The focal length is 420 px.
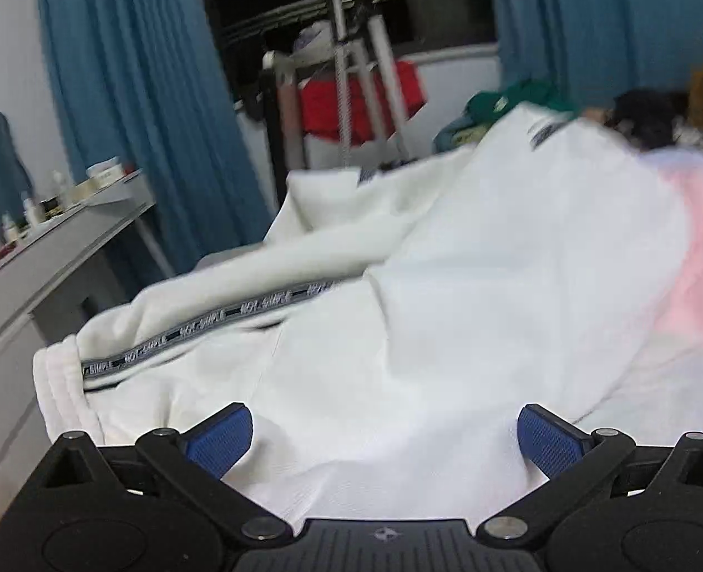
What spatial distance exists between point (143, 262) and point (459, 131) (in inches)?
64.06

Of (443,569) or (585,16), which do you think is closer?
(443,569)

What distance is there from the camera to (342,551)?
57 mm

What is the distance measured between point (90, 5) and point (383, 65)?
1.799 meters

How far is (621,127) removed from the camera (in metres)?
1.257

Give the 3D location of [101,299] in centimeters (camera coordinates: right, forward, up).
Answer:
(-128.6, 188.2, -5.1)

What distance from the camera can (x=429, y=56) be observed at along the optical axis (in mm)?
1610

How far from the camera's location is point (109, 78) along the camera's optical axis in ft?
5.432

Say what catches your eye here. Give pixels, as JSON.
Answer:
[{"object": "white garment", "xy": [438, 309]}]

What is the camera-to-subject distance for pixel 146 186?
1.731 m

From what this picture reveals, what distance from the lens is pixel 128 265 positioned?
1996 millimetres

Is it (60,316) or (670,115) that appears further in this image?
(60,316)

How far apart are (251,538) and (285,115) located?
1.033 meters

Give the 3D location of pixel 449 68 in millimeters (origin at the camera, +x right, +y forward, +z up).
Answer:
(414, 1635, 962)

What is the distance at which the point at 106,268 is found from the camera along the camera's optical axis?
1.951 m

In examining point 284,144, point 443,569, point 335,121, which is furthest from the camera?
point 335,121

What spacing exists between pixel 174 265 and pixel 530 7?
2065mm

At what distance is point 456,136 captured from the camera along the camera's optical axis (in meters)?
1.497
